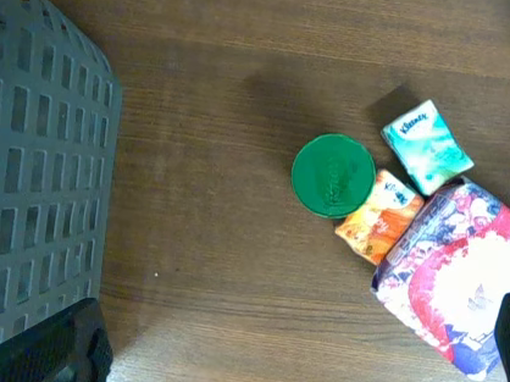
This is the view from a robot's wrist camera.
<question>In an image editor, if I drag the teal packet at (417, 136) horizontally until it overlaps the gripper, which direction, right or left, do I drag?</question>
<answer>left</answer>
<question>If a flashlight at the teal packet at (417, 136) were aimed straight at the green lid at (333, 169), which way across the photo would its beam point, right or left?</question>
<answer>left</answer>
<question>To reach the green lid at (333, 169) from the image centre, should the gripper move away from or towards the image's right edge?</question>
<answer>towards</answer>
